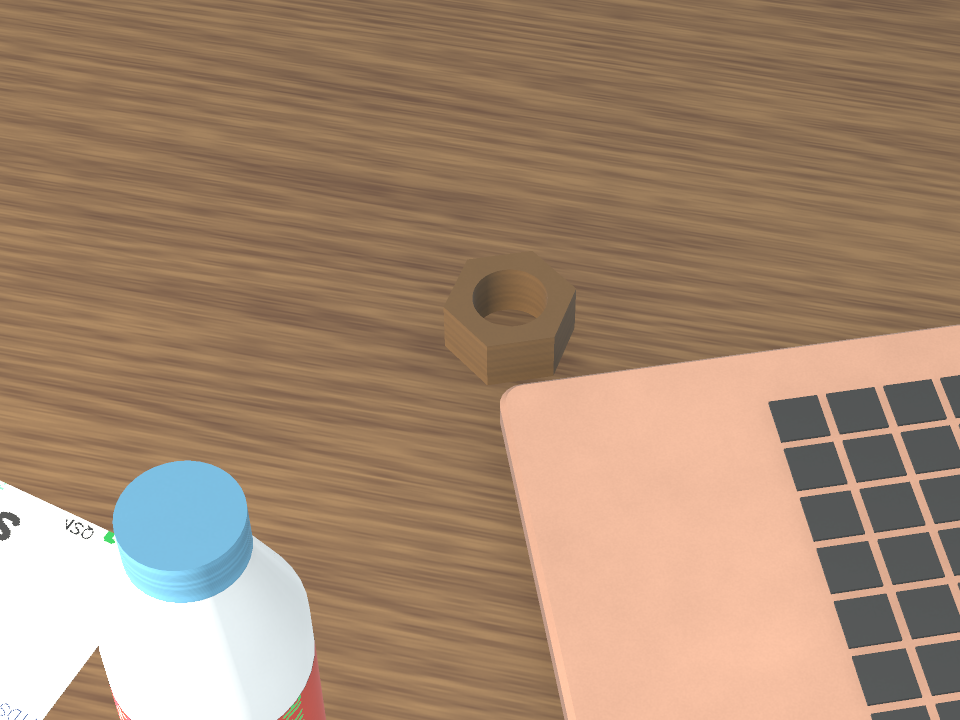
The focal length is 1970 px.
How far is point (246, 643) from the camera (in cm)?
45.5
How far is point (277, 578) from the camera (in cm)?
46.5
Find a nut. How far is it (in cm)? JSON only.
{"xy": [509, 291], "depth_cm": 66.5}
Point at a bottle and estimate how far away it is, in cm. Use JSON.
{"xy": [203, 608], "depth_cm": 44.6}
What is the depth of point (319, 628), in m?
0.593
